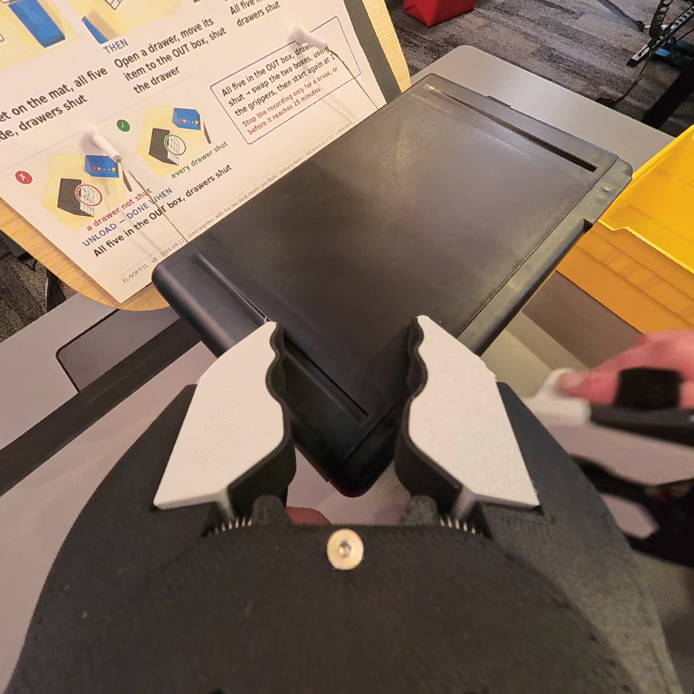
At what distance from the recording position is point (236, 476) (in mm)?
64

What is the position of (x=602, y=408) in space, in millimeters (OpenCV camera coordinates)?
(118, 28, 134)

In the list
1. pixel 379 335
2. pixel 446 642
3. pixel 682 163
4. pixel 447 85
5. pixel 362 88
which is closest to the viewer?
pixel 446 642

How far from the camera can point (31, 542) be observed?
0.297 m

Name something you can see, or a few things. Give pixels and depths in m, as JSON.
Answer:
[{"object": "cabinet", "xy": [394, 225], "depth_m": 0.167}]

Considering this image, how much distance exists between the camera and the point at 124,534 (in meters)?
0.054

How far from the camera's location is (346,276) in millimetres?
154

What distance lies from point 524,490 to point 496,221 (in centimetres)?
15.4

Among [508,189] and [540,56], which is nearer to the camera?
[508,189]

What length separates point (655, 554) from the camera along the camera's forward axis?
0.148m

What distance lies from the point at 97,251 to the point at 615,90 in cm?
268.7

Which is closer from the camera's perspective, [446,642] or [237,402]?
[446,642]

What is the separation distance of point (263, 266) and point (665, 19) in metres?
3.547

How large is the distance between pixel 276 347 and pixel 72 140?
19.4 centimetres

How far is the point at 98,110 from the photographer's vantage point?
17.8cm

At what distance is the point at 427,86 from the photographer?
0.216 m

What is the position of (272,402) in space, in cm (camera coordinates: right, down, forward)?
(-2.1, 1.6, 8.3)

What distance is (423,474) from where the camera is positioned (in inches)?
2.69
